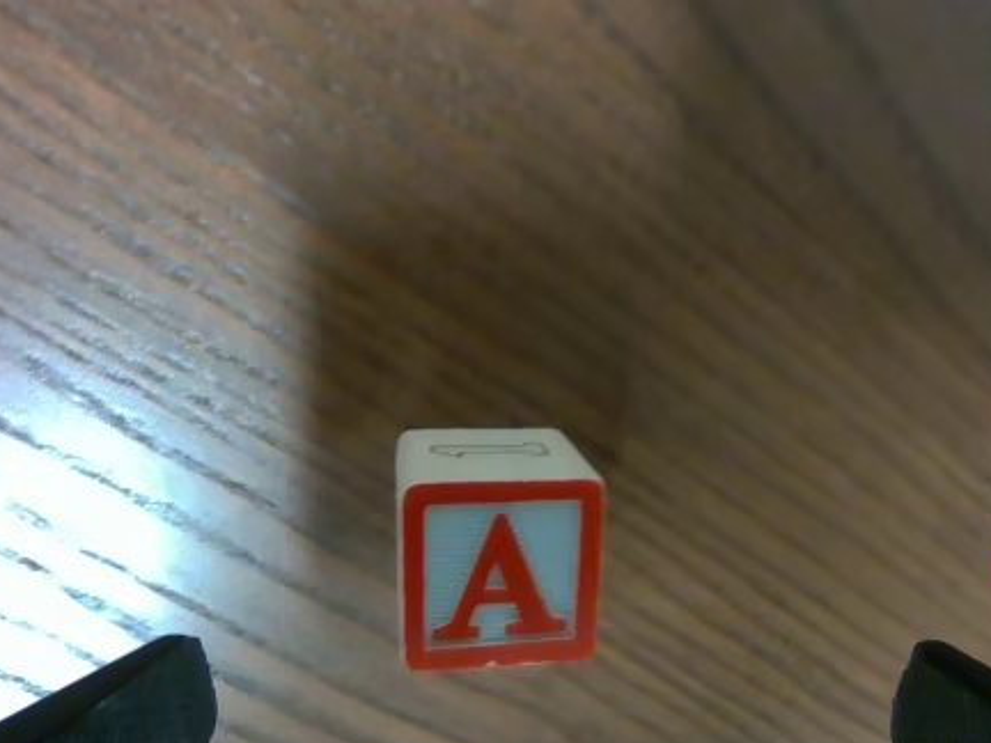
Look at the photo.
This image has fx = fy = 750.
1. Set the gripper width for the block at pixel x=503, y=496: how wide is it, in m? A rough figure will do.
around 0.03 meters
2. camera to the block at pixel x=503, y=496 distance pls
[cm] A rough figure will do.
around 11 centimeters
